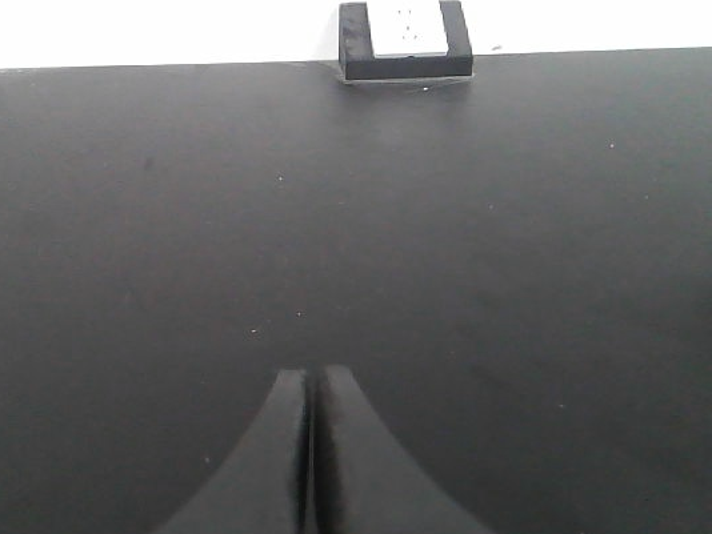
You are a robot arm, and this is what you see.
Query: Compute the depth of the point at <506, 49> in camera coordinates. (in inches) Tell me briefly.
Result: Maybe 33.5 inches.
Query: Give me the range from the camera to the point at <127, 302>. (in inches) Tell me briefly.
Result: It's about 14.9 inches away.
Query: Which is the far one, the point at <24, 31> or the point at <90, 306>? Tell me briefly.
Result: Looks like the point at <24, 31>.
Query: Does the camera see the point at <568, 20> at a greater distance than the point at <74, 393>?
Result: yes
Query: Distance of the point at <119, 36> from the lens? (in inches) Tell me briefly.
Result: Maybe 30.5 inches.
